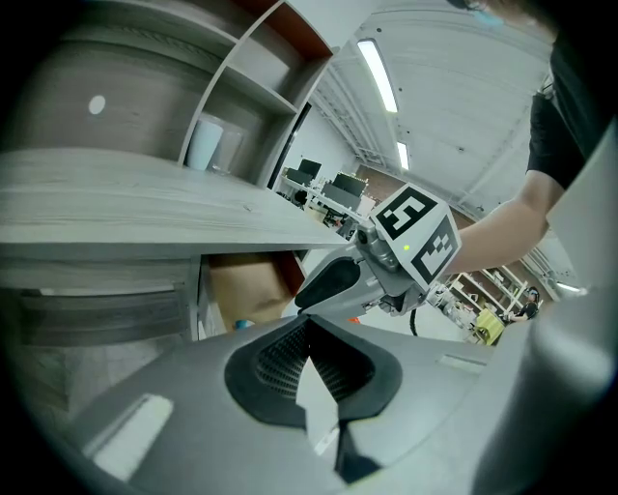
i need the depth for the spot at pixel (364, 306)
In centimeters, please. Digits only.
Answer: 13.8
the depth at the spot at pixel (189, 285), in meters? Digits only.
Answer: 0.159
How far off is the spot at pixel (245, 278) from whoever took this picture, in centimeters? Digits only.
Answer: 26.3
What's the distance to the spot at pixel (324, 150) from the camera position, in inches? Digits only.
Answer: 150.6
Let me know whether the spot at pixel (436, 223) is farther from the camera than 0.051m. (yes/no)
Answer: Yes.
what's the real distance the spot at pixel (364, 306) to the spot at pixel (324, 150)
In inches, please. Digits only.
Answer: 183.4
